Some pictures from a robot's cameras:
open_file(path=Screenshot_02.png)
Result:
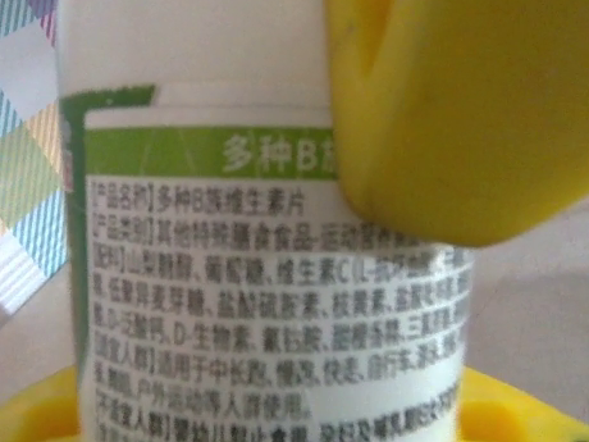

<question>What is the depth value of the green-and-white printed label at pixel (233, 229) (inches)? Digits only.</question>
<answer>1.7</answer>
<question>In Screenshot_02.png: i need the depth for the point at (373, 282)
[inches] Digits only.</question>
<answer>1.8</answer>
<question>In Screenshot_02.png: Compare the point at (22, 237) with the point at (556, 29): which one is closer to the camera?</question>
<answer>point at (556, 29)</answer>
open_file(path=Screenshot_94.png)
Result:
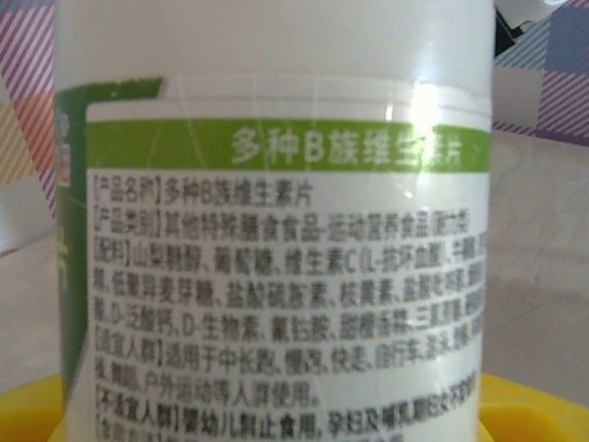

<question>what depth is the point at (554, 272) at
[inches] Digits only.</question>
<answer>17.9</answer>
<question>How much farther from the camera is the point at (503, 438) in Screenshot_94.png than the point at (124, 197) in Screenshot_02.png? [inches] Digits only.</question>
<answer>1.0</answer>
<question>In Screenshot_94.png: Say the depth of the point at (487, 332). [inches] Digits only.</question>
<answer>15.8</answer>
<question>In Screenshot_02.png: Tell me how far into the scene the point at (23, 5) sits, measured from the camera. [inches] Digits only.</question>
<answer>21.6</answer>
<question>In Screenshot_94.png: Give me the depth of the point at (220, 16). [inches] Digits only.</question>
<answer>1.8</answer>
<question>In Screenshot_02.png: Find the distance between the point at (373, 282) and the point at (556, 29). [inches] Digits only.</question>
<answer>1.0</answer>
